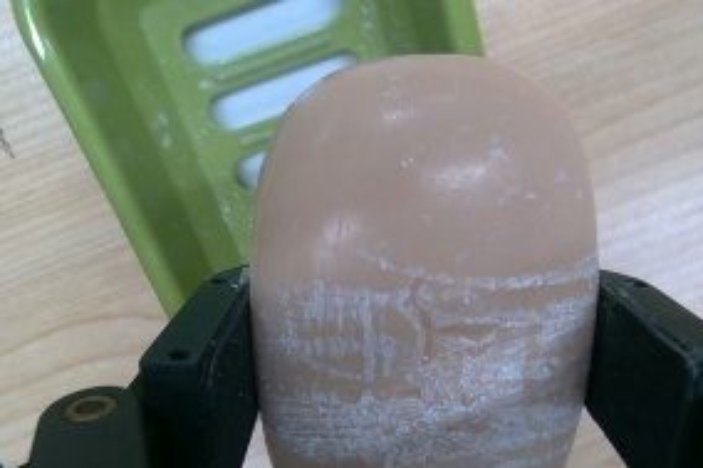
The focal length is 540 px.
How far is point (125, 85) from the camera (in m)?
0.133
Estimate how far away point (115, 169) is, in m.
0.125
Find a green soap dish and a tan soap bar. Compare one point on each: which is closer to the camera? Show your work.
Green soap dish: pixel (179, 75), depth ~ 14.1 cm
Tan soap bar: pixel (422, 290), depth ~ 6.6 cm
Compare the depths: 6.6 < 14.1
Answer: tan soap bar
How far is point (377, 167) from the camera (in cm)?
6.5
